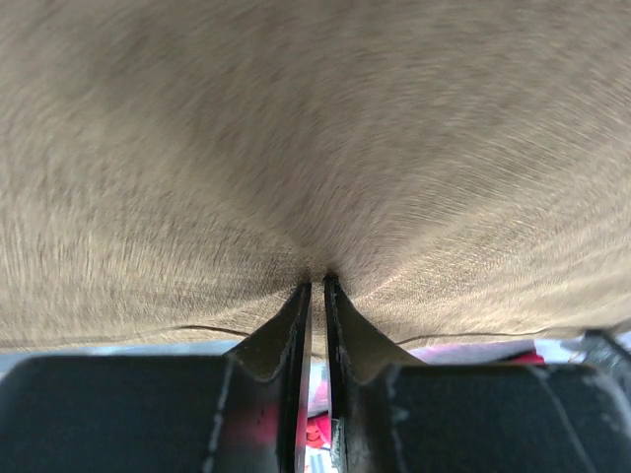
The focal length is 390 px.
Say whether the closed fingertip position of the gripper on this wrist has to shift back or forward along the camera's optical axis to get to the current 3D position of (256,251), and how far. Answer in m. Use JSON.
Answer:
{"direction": "back", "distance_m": 0.029}

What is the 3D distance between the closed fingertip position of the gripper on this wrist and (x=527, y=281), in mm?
111

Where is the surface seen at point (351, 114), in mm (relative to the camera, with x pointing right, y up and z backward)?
(6, 26, -82)

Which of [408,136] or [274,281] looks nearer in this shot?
[408,136]

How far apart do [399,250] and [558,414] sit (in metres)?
0.11

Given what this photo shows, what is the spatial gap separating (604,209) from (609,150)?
40 mm

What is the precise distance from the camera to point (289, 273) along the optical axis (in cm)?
13.6

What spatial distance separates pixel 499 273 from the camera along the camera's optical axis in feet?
0.57

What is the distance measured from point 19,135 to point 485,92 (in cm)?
9.4

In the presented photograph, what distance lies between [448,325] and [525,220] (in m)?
0.11

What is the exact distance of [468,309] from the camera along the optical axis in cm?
21.0

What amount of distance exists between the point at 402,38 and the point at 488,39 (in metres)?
0.02

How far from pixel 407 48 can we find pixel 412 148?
27 mm

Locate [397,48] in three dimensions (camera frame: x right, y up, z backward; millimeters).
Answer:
(14, 35, -71)

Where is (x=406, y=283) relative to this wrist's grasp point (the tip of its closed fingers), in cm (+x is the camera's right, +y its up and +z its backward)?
(3.8, -0.1, -1.4)

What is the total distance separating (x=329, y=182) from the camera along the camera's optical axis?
10.0cm

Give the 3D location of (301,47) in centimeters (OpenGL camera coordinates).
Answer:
(-0.3, 3.3, -6.7)

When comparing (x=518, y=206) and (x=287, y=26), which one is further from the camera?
(x=518, y=206)

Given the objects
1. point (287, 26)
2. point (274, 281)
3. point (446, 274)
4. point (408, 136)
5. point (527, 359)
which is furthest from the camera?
point (527, 359)

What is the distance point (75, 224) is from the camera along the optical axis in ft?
0.31

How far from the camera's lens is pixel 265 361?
0.07 metres

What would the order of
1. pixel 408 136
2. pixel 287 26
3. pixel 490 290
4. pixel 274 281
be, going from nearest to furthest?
1. pixel 287 26
2. pixel 408 136
3. pixel 274 281
4. pixel 490 290

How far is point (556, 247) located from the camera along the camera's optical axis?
0.532 feet

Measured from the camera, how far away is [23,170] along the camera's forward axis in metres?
0.08

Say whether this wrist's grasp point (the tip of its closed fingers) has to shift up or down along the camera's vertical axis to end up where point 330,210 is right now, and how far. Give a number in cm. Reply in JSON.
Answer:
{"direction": "up", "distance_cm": 2.6}

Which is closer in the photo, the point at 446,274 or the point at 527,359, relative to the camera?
the point at 446,274

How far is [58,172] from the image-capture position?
0.08 m
